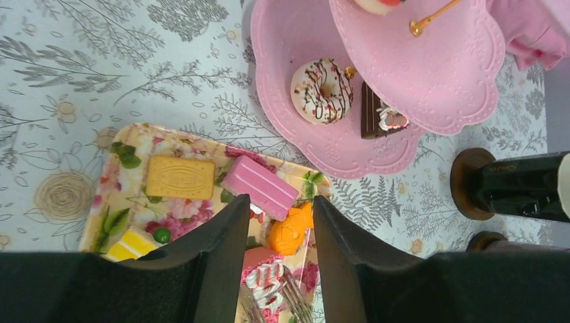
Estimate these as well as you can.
Question: If I'm facing the camera, should I look to my right or left of the donut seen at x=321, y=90 to find the yellow biscuit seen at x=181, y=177?
Answer: Right.

Question: If a robot asked for the item further left, in the camera's view, chose wrongly, which did it take, the donut or the yellow biscuit?
Answer: The donut.

Question: If the image were displayed upside down on a monitor, which of the donut or the yellow biscuit would a viewer see further up the screen?
Answer: The yellow biscuit.

Question: Would the floral tray seen at x=121, y=202 have to move leftward in the picture to reach its centre?
Answer: No.

Question: Which direction of camera yaw, left or right, would take the floral tray seen at x=121, y=202 farther from the middle of the image?
Answer: Right.

